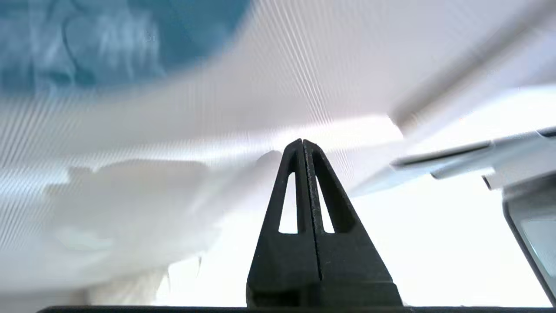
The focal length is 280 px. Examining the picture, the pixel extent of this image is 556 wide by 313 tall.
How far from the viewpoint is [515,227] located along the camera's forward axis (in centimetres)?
84.1
